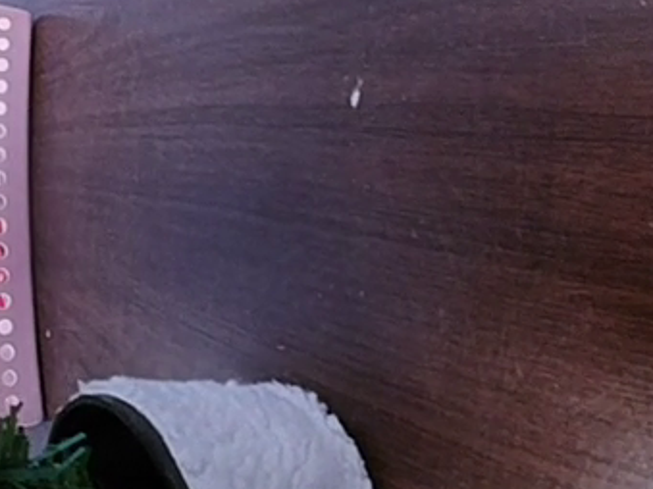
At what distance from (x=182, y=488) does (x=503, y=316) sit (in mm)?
85

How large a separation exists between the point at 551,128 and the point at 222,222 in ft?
0.418

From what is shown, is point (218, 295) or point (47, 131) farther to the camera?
point (47, 131)

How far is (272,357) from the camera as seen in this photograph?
8.41 inches

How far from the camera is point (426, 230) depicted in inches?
6.77

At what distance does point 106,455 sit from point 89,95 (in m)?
0.218

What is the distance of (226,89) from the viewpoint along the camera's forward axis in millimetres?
236

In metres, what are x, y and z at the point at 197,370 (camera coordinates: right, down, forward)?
(-0.049, 0.048, 0.244)

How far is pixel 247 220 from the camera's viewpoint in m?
0.224

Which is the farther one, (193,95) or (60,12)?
(60,12)

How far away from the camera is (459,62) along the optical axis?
0.543 feet

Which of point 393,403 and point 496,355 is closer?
point 496,355

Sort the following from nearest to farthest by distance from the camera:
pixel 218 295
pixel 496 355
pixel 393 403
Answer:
1. pixel 496 355
2. pixel 393 403
3. pixel 218 295

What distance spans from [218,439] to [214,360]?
0.089 m

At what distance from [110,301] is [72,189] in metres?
0.075

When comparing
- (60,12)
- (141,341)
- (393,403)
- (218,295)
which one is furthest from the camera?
(60,12)

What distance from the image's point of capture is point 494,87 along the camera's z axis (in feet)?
0.518

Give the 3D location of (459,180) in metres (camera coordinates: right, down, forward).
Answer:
(0.034, -0.017, 0.165)

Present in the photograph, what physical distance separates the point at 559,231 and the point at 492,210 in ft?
0.063

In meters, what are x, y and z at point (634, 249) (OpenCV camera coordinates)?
(0.067, 0.001, 0.132)

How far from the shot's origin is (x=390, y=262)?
7.11 inches

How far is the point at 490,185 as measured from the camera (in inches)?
6.24

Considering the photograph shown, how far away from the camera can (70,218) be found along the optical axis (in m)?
0.331
